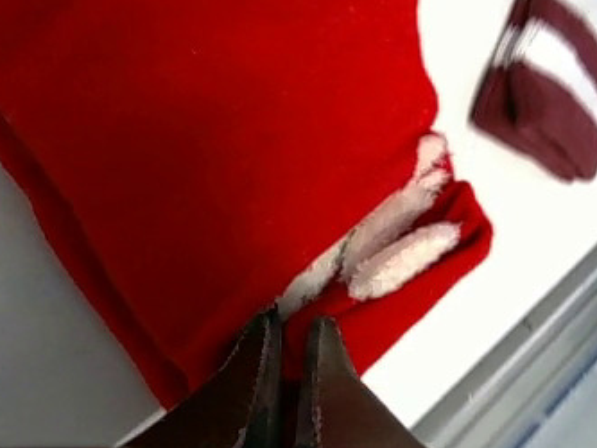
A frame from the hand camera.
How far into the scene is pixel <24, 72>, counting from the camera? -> 3.8 inches.
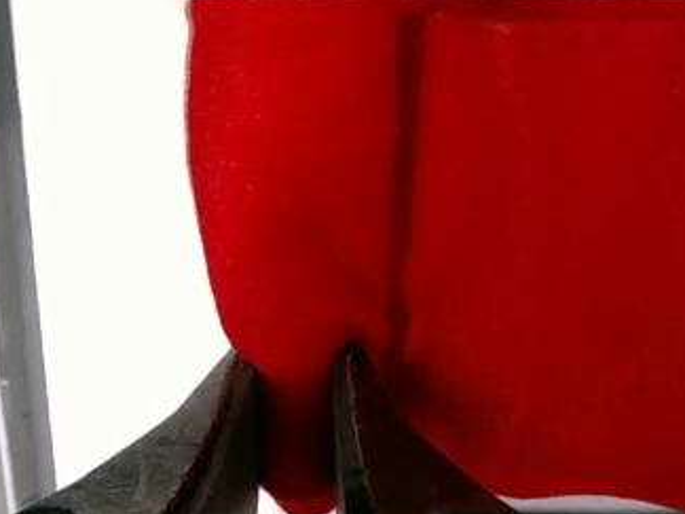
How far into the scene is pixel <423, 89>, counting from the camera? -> 4.9 inches.
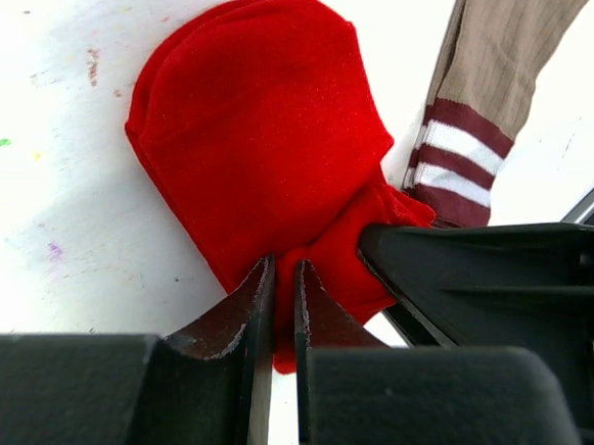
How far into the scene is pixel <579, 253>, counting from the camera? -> 5.0 inches.
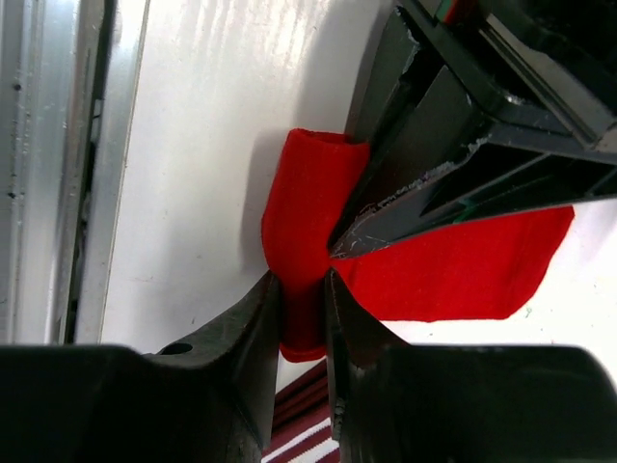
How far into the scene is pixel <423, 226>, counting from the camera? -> 5.2 inches.
